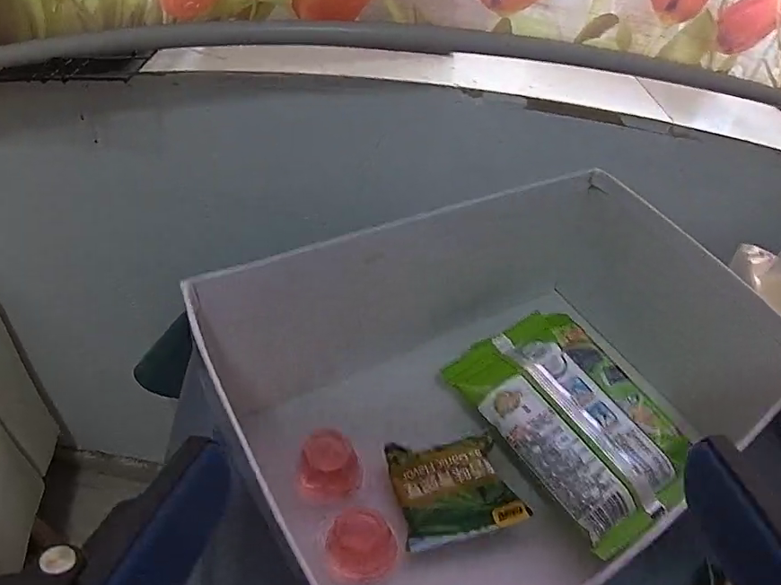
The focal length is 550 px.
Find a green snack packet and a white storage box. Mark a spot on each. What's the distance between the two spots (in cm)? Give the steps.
Green snack packet: pixel (449, 492), depth ~ 28.8 cm
White storage box: pixel (344, 334), depth ~ 32.6 cm
Difference across the image ~ 10.6 cm
Depth difference = 32.6 - 28.8 = 3.8 cm
Distance = sqrt(difference across the image**2 + depth difference**2) = sqrt(10.6**2 + 3.8**2) = 11.3 cm
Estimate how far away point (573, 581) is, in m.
0.28
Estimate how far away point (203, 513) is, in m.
0.09
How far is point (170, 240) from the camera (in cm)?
49.6
